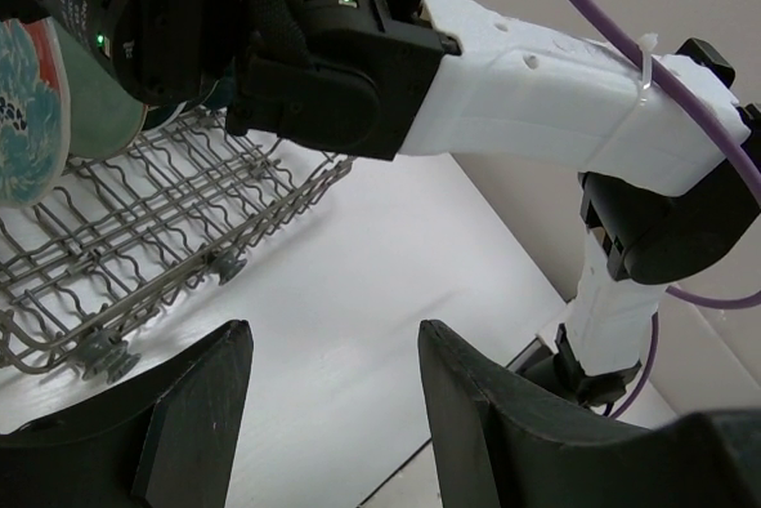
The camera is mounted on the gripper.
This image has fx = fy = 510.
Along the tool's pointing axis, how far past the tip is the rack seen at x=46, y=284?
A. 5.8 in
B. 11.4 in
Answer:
A.
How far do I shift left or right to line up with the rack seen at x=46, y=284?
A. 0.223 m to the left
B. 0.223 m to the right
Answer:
A.
